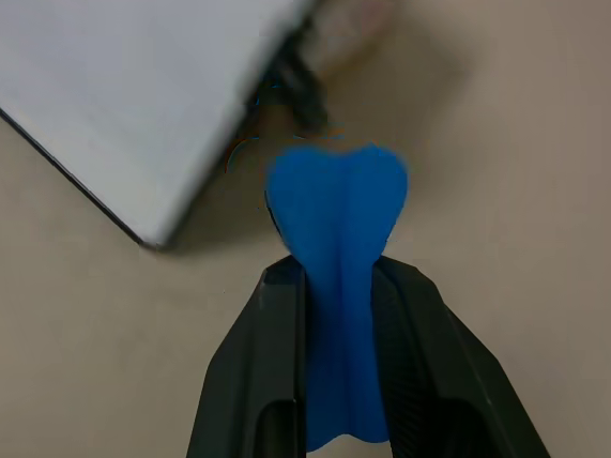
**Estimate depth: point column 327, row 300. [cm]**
Roughly 8.9 cm.

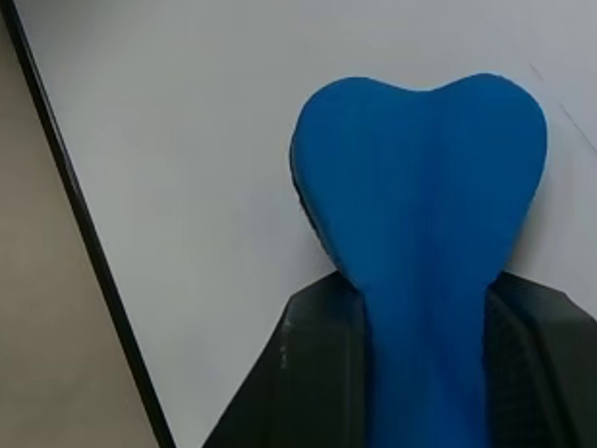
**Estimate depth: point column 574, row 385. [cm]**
Roughly 6.9 cm.

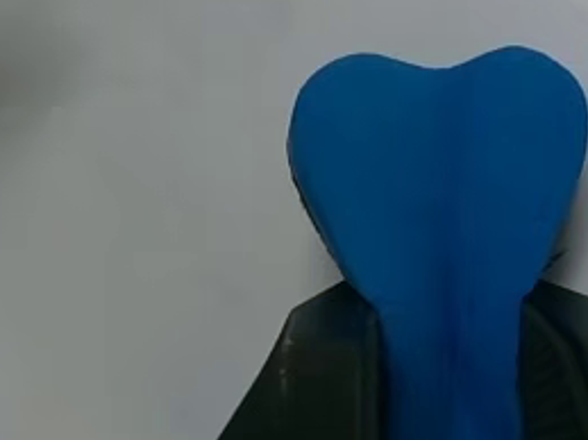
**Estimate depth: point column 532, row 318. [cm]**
Roughly 8.5 cm.

